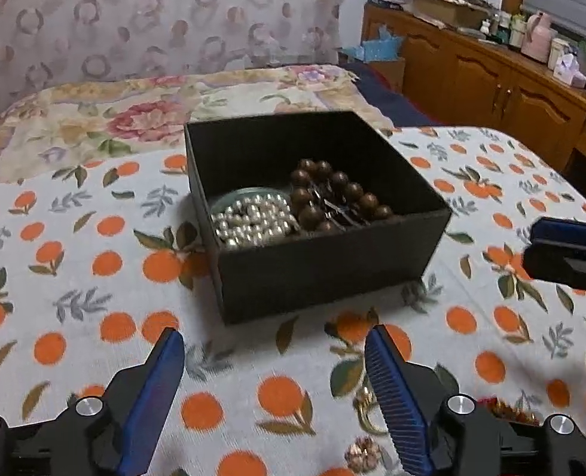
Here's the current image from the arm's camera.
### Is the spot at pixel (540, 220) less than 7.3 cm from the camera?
No.

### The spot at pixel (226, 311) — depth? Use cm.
Maybe 18.0 cm.

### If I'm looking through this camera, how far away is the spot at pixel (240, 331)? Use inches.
Around 7.4 in.

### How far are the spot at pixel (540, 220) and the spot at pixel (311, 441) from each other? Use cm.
I get 15.5 cm.

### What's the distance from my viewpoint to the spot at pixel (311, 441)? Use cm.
About 14.7 cm.

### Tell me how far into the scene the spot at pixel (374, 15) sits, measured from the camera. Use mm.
Approximately 1911 mm.

